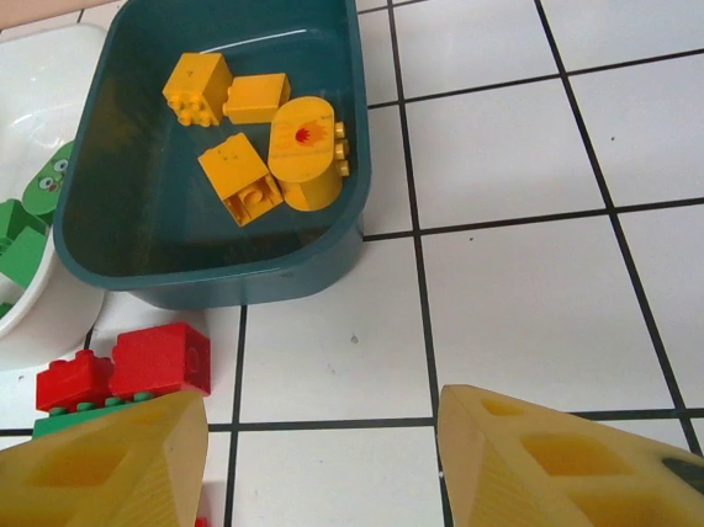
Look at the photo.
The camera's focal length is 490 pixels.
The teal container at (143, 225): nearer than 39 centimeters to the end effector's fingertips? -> Yes
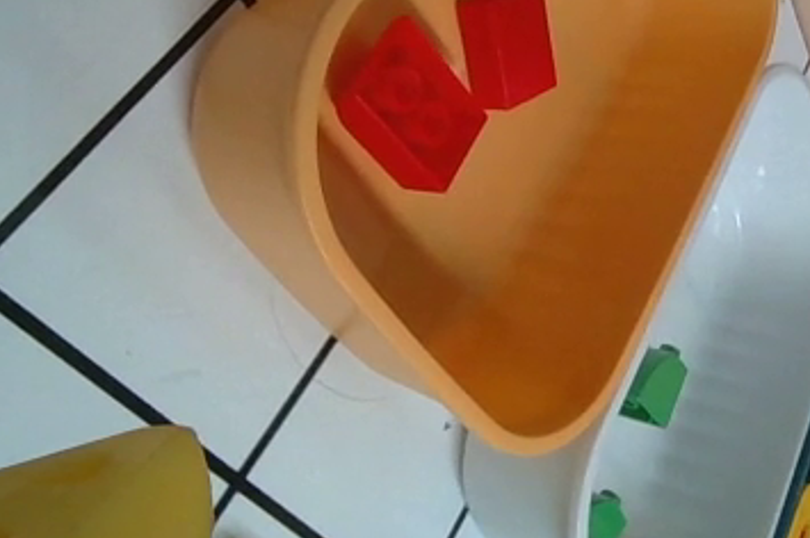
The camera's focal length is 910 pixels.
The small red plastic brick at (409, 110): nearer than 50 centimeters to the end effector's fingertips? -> Yes
